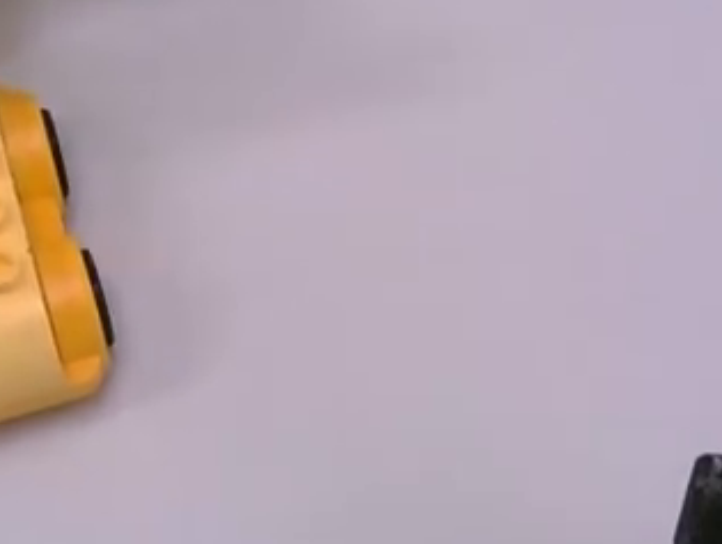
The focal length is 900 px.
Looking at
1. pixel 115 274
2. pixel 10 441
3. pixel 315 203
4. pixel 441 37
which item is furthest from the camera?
pixel 441 37

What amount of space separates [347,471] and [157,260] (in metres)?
0.077

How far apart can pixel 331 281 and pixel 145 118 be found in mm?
78

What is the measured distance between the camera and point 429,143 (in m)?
0.287

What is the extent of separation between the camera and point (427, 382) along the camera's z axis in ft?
0.820

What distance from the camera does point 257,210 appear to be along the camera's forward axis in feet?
0.868

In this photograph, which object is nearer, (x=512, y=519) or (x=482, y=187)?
(x=512, y=519)

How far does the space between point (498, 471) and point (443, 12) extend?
16.0 centimetres

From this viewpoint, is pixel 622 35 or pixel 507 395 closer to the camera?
pixel 507 395

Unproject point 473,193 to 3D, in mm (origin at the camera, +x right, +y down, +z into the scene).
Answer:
(34, -24, 281)

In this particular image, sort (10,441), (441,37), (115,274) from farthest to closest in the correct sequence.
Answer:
(441,37), (115,274), (10,441)

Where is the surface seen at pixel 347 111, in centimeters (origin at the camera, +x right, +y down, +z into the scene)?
(-0.5, -5.2, 28.7)

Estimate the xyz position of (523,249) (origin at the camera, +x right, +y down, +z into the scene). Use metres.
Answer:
(0.047, -0.007, 0.276)

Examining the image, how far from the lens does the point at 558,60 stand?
31.4 centimetres

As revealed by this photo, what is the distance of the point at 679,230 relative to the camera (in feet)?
0.949

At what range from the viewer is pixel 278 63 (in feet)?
0.956

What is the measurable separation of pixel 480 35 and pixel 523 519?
16.2 centimetres

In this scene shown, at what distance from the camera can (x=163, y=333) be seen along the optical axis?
9.51 inches

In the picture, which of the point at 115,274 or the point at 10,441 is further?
the point at 115,274

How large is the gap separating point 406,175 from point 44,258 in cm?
11.7

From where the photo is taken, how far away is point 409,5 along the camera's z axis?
314 mm

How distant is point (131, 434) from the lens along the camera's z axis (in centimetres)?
22.8

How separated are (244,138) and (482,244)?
79 mm
